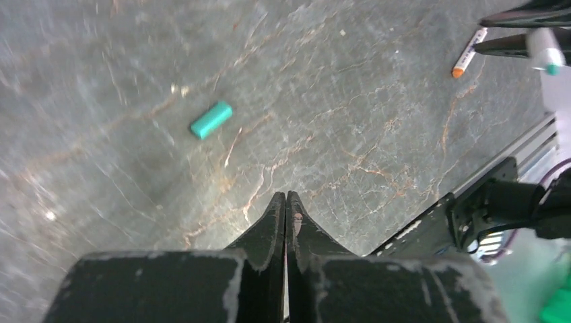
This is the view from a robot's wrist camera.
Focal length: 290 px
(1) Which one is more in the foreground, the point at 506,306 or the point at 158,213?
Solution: point at 158,213
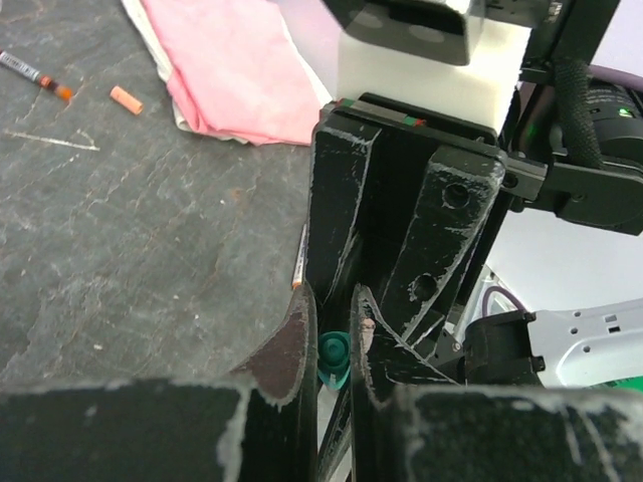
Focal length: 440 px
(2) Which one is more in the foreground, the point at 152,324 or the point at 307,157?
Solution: point at 152,324
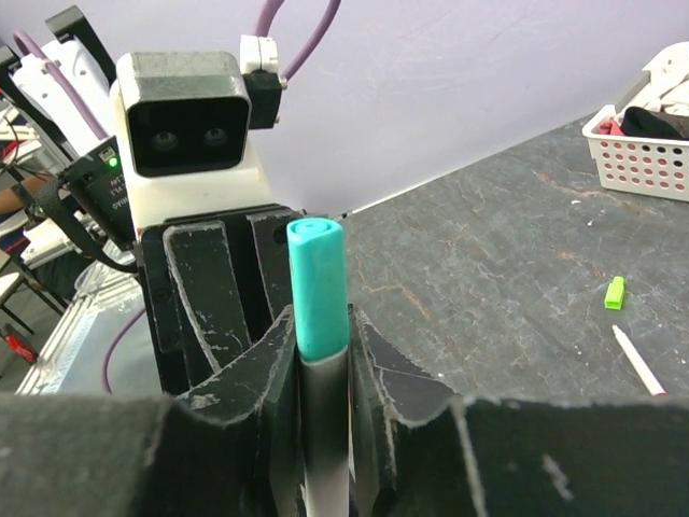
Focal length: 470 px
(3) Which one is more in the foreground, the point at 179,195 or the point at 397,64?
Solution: point at 179,195
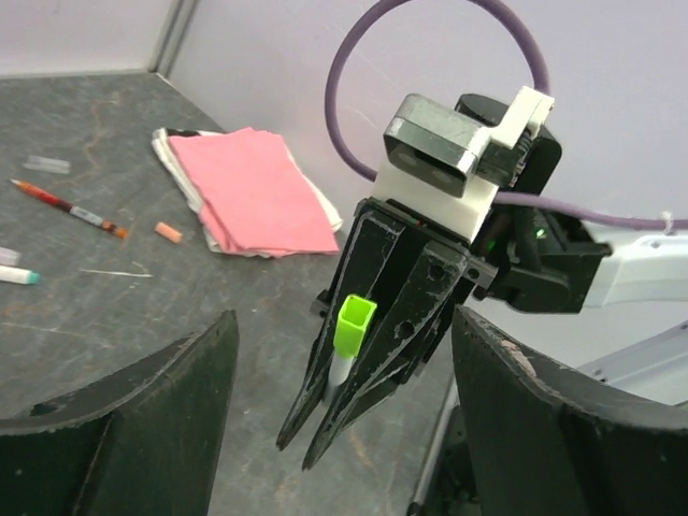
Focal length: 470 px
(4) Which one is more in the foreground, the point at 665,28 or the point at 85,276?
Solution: point at 85,276
